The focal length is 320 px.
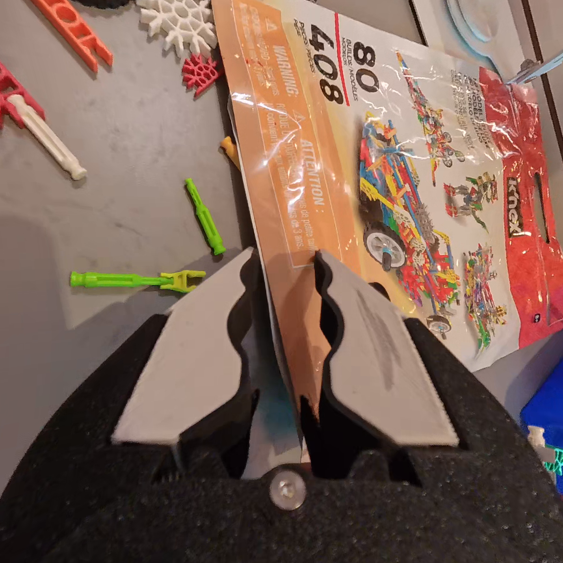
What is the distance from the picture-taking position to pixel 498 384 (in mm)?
256

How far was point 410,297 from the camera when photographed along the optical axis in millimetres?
200

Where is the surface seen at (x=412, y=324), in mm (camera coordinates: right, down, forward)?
(39, 13, 91)

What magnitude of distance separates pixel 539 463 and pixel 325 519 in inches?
1.69

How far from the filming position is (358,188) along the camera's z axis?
0.191 metres

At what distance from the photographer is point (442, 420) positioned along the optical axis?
65 millimetres

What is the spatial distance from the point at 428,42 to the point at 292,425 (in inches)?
11.89

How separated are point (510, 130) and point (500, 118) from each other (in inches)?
0.60

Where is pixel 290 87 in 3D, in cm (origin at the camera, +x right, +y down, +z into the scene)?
(0.5, -10.5, 17.3)

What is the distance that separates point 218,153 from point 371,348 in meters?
0.128

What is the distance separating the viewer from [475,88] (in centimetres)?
27.4

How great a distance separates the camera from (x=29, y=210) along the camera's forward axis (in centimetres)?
12.4

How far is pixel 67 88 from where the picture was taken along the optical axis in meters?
0.134

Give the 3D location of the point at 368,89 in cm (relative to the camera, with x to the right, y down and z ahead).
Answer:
(5.9, -12.9, 21.4)

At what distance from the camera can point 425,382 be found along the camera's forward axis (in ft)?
0.241

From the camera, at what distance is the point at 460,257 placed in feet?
0.767
